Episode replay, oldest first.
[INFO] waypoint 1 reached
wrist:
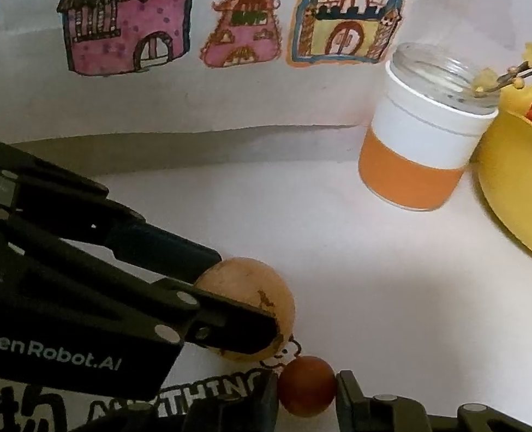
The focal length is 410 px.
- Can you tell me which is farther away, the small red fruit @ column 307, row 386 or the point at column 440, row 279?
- the point at column 440, row 279
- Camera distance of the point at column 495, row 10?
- 0.267 m
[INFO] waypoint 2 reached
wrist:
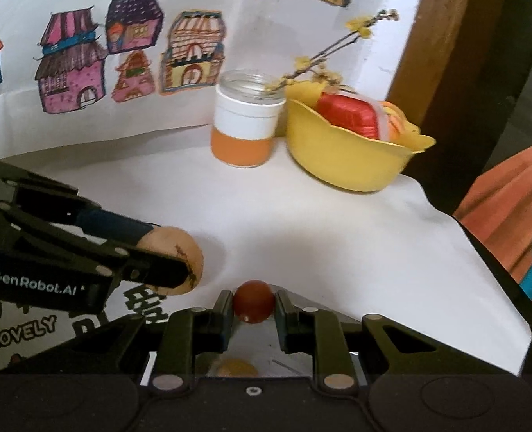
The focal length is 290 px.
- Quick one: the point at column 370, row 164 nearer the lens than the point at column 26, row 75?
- nope
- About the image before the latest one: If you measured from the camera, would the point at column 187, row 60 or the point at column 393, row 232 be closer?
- the point at column 187, row 60
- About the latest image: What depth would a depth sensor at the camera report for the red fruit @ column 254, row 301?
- 0.140 m
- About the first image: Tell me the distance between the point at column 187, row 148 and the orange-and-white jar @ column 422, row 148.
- 0.160 m
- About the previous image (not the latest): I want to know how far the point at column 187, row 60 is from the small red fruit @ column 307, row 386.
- 0.190 m
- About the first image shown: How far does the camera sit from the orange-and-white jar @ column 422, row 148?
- 0.253 m
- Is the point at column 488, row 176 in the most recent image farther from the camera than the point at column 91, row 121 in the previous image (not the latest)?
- yep
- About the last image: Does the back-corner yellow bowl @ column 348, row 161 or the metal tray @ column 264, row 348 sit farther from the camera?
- the back-corner yellow bowl
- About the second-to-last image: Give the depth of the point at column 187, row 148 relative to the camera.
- 0.284 m
